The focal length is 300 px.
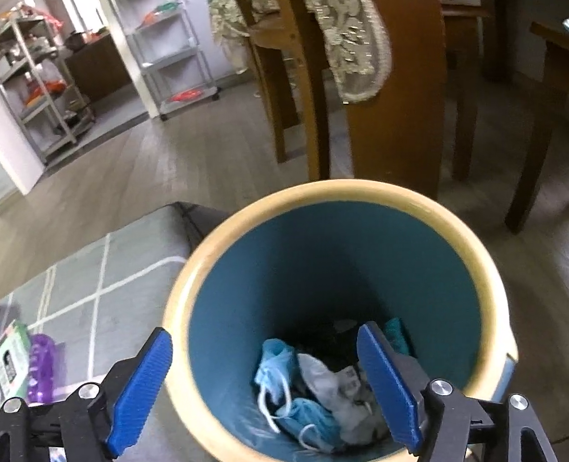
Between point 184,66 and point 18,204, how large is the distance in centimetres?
146.6

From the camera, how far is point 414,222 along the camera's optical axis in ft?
0.813

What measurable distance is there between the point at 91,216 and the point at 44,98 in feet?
4.993

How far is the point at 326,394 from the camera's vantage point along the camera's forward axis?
270 mm

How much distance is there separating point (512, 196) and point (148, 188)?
106.9 cm

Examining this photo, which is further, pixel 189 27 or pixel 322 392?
pixel 189 27

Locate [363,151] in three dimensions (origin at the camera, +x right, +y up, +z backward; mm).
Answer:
(102, 104, -365)

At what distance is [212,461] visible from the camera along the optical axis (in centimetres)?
15.4

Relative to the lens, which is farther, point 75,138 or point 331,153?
point 75,138

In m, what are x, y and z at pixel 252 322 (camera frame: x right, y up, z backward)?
(-0.036, -0.102, -0.322)

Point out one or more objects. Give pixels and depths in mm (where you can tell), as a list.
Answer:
- round bin [362,205]: 275 mm
- lace-draped table [362,23]

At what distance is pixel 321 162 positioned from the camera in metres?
0.499

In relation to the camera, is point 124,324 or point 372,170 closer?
point 124,324

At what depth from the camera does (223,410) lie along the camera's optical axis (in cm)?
18.7

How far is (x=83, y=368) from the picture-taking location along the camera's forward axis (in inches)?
8.95

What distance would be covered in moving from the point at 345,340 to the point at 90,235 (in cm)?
87.7

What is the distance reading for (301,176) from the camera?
2.508ft

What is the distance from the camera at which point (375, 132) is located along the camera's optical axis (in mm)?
318
